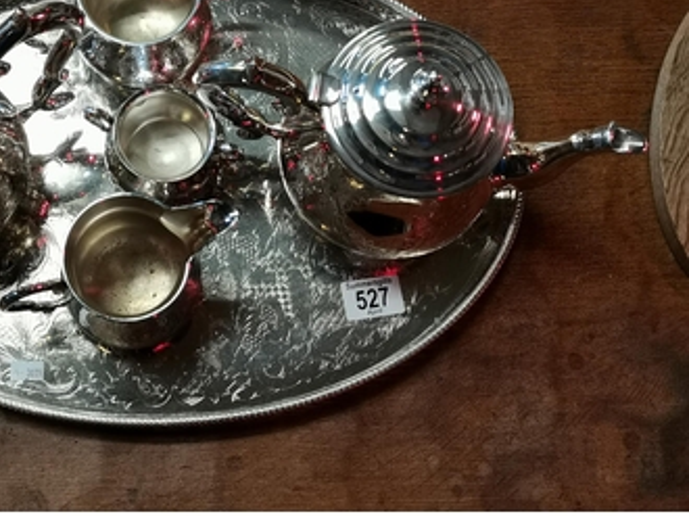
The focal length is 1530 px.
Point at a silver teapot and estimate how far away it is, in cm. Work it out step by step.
Location: (399, 136)
Endpoints: (199, 86), (646, 149)
Apparent span = sqrt((646 - 199)^2 + (149 - 86)^2) = 451 px
Actual span ≈ 25.4 cm
Distance = focal length * actual span / apparent span = 1530 * 25.4 / 451 = 86.2 cm
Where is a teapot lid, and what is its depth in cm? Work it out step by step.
Location: (416, 107)
Endpoints: (318, 74), (508, 141)
Apparent span = sqrt((508 - 318)^2 + (141 - 74)^2) = 201 px
Actual span ≈ 11.2 cm
Distance = focal length * actual span / apparent span = 1530 * 11.2 / 201 = 85.3 cm
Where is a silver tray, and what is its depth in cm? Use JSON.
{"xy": [245, 268], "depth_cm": 96.0}
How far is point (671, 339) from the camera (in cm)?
94.9
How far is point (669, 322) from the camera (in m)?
0.95
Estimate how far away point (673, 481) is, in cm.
92.3
